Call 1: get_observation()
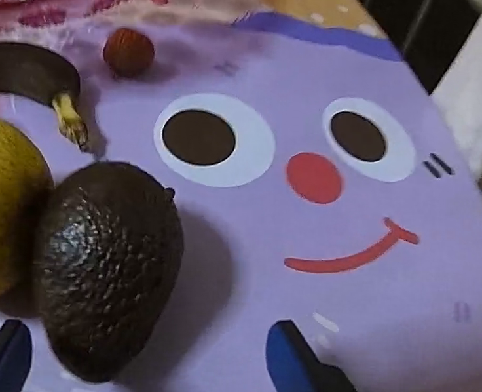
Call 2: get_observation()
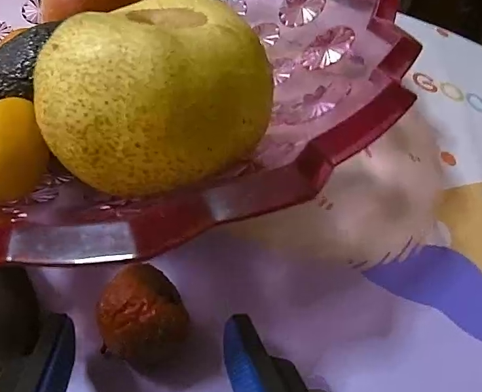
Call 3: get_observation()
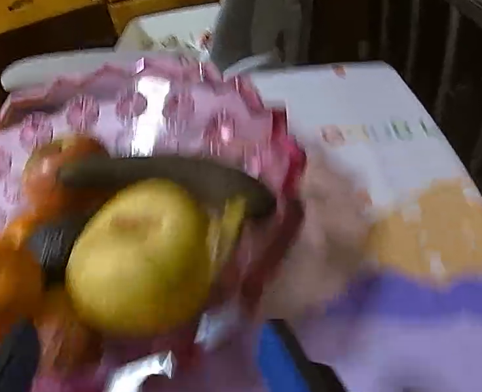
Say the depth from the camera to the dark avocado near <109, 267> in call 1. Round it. 5 inches.
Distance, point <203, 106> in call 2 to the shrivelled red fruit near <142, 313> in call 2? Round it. 2 inches.
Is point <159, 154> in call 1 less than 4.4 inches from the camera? No.
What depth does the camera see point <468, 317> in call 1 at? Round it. 8 inches.
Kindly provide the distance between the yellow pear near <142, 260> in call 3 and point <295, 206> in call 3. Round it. 3 inches.
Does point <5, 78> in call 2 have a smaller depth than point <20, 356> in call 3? No.
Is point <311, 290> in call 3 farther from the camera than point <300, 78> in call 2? Yes.
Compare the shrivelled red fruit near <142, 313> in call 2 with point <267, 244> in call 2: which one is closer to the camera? The shrivelled red fruit near <142, 313> in call 2.
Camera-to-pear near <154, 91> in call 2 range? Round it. 3 inches.
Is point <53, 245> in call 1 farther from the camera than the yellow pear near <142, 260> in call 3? No.
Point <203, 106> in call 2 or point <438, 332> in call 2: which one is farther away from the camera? Point <438, 332> in call 2.
